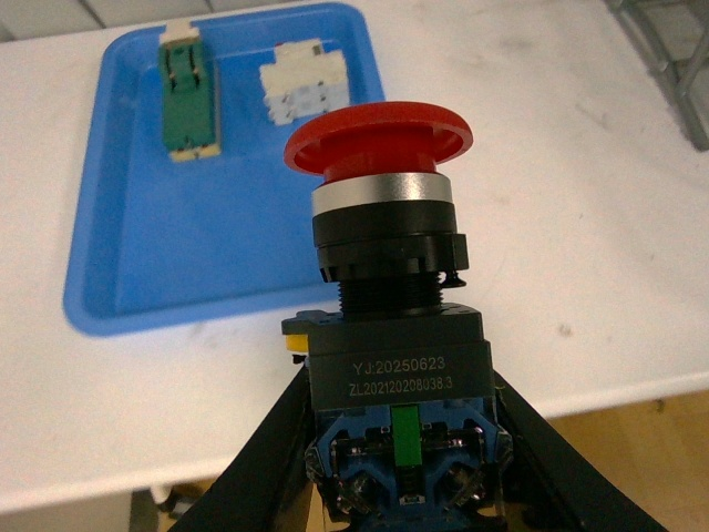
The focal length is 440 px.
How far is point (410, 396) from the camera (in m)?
0.074
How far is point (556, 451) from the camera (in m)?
0.071
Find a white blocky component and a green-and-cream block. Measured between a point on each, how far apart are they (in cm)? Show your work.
White blocky component: at (296, 85), depth: about 37.4 cm
Green-and-cream block: at (187, 100), depth: about 38.2 cm
Offset across the image: about 9.6 cm
Depth offset = 38.2 - 37.4 = 0.8 cm
Total distance = sqrt(offset across the image^2 + depth offset^2) = sqrt(9.6^2 + 0.8^2) = 9.6 cm
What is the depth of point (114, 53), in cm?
41.7
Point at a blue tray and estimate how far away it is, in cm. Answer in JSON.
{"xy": [145, 266], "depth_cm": 34.7}
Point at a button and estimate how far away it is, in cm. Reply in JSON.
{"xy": [381, 277], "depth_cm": 7.8}
